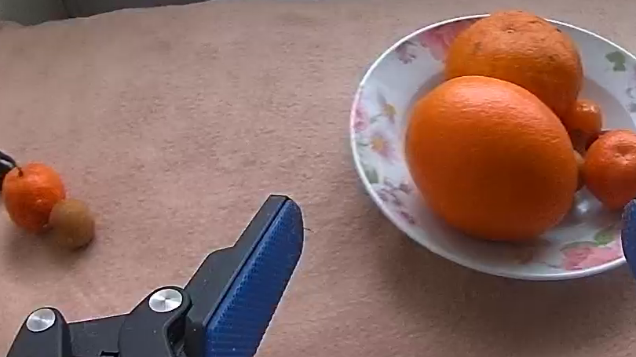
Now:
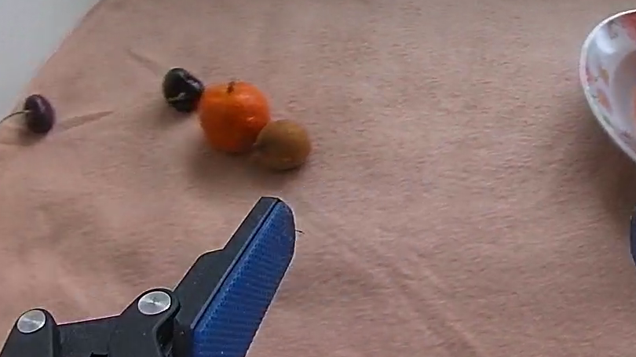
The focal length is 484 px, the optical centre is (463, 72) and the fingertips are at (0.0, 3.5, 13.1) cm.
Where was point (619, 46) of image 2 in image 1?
[416, 71]
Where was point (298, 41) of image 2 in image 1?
[101, 105]
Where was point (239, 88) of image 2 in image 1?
[28, 170]
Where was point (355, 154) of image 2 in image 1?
[134, 227]
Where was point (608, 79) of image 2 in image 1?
[395, 116]
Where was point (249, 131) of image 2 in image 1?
[39, 213]
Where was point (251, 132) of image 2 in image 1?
[42, 214]
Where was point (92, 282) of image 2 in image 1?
out of view
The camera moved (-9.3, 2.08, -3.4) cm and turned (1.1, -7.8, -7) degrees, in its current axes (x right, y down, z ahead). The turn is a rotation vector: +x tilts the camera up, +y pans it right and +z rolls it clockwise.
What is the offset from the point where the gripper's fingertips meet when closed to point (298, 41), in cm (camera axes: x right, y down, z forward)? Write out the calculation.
Match in image 1: (101, 105)
Lens distortion: too large to triangulate
Depth by eye ≈ 32.0 cm
Right of the camera ≈ -11.3 cm
Down from the camera ≈ -2.1 cm
From the fingertips = (right, down, depth) - fingertips = (-11.3, -2.1, 32.0) - (0.0, 3.5, 13.1) = (-11.3, -5.6, 18.9) cm
If I closed now, would that point be between the fingertips? no
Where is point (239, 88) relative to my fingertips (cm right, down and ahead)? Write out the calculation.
Match in image 1: (28, 170)
Lens distortion: too large to triangulate
Depth by eye ≈ 24.1 cm
Right of the camera ≈ -12.1 cm
Down from the camera ≈ 0.9 cm
From the fingertips = (right, down, depth) - fingertips = (-12.1, 0.9, 24.1) - (0.0, 3.5, 13.1) = (-12.1, -2.6, 11.0) cm
If I closed now, would that point be between the fingertips? no
